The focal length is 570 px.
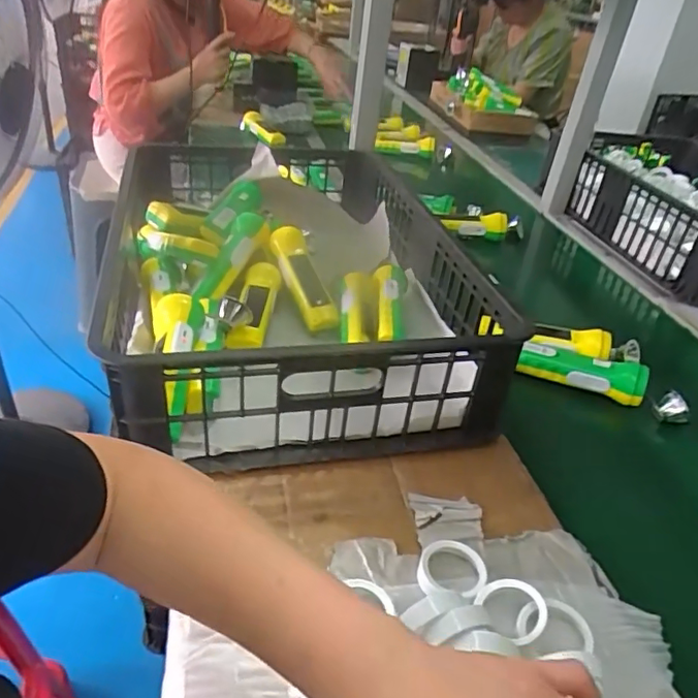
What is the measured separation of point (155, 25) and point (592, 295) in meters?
1.201

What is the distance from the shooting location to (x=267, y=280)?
0.722 meters

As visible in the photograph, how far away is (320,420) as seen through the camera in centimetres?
53.4

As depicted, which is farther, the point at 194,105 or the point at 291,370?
the point at 194,105

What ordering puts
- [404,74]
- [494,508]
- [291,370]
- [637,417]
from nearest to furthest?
[291,370] → [494,508] → [637,417] → [404,74]

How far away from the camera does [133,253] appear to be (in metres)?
0.764

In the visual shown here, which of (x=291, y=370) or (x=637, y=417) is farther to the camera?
(x=637, y=417)

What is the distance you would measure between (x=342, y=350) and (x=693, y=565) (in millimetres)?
711

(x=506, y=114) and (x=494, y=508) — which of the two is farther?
(x=506, y=114)

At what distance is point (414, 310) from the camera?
2.686 feet

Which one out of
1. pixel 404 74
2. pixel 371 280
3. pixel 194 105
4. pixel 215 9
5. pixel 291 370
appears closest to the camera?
pixel 291 370

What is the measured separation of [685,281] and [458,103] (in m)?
1.112

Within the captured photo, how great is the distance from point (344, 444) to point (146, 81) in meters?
1.301

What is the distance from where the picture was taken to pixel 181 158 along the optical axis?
0.893m

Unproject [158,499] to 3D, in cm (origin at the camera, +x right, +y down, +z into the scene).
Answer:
(-10.9, 8.6, 32.8)

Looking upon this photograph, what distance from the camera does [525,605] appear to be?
1.423 feet

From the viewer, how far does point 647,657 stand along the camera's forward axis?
1.393 ft

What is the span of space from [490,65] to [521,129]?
0.827 meters

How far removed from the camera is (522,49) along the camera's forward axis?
230.1cm

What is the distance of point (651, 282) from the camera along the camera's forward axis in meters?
1.002

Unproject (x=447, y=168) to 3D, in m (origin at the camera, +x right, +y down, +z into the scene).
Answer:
(0.267, -0.488, 1.555)

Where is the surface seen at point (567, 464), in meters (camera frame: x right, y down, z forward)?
(0.350, 0.185, 0.921)

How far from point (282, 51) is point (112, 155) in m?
0.583
